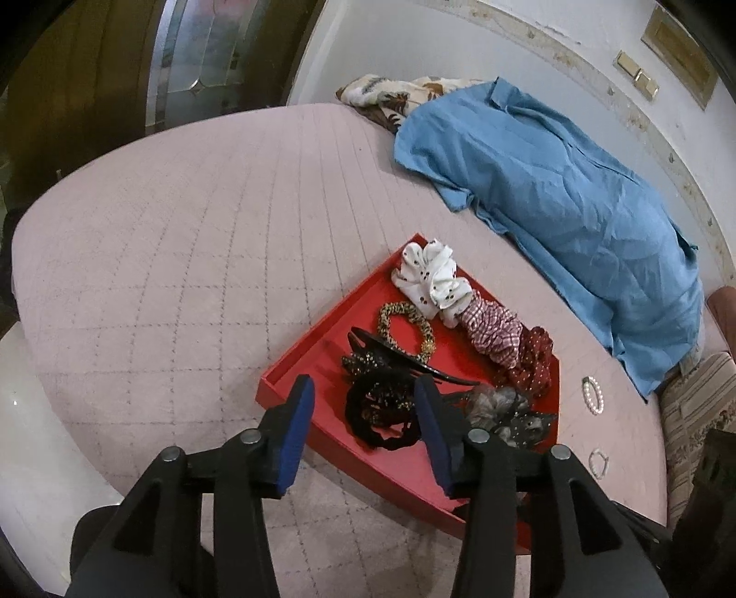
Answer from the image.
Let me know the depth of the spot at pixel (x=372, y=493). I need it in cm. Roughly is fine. Around 15 cm.
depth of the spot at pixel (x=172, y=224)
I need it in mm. Around 215 mm.
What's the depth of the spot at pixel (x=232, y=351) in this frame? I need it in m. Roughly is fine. Around 0.17 m.
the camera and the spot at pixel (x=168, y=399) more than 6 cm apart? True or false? True.
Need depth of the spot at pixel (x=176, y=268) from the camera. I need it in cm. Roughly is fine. Around 19 cm.
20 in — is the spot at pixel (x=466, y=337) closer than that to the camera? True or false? True.
